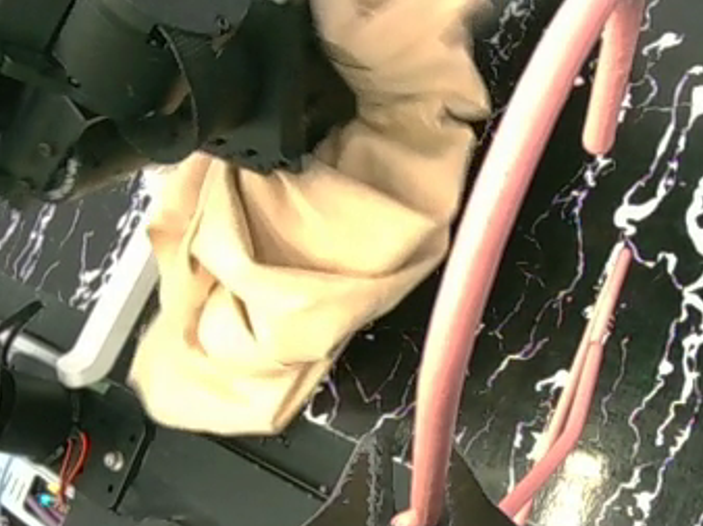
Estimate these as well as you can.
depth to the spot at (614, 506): 39 cm
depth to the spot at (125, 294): 66 cm
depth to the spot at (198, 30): 27 cm
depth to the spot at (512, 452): 43 cm
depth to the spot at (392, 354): 51 cm
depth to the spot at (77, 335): 70 cm
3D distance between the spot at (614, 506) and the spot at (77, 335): 48 cm
